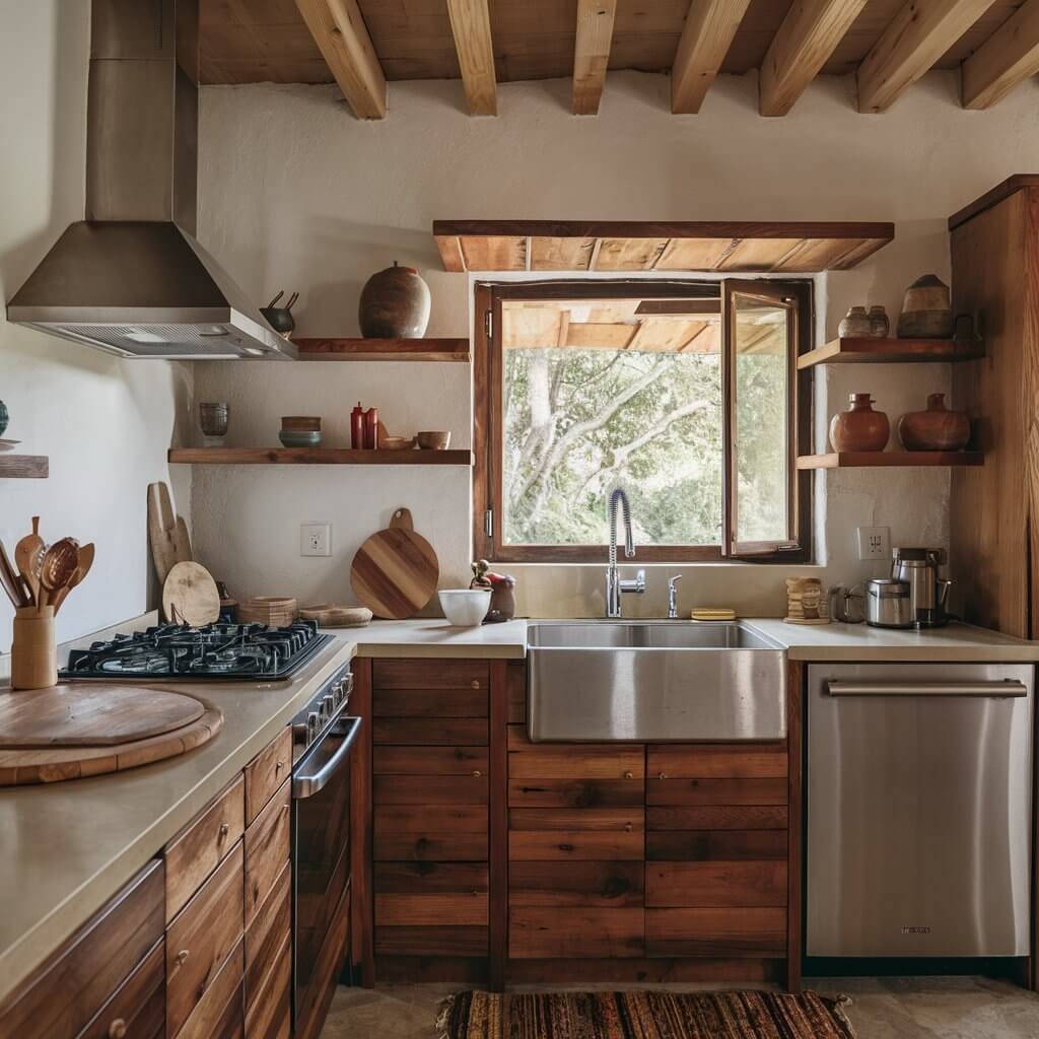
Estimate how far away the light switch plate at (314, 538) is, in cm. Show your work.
Edges: (316, 522), (316, 557)
Physical size ≈ 11.5 cm
Size in the image = 557 - 522 = 35 px
Focal length ≈ 910 px
Depth = focal length * physical size / size in the image = 910 * 11.5 / 35 = 299.0 cm
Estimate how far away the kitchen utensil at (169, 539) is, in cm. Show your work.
Edges: (148, 486), (164, 583)
Physical size ≈ 29.6 cm
Size in the image = sqrt((164 - 148)^2 + (583 - 486)^2) = 98 px
Depth = focal length * physical size / size in the image = 910 * 29.6 / 98 = 274.9 cm
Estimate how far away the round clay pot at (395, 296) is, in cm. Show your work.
Edges: (395, 262), (394, 340)
Physical size ≈ 24.1 cm
Size in the image = sqrt((395 - 394)^2 + (340 - 262)^2) = 78 px
Depth = focal length * physical size / size in the image = 910 * 24.1 / 78 = 281.2 cm
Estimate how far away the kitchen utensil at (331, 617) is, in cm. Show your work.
Edges: (300, 616), (373, 616)
Physical size ≈ 21.6 cm
Size in the image = 373 - 300 = 73 px
Depth = focal length * physical size / size in the image = 910 * 21.6 / 73 = 269.3 cm
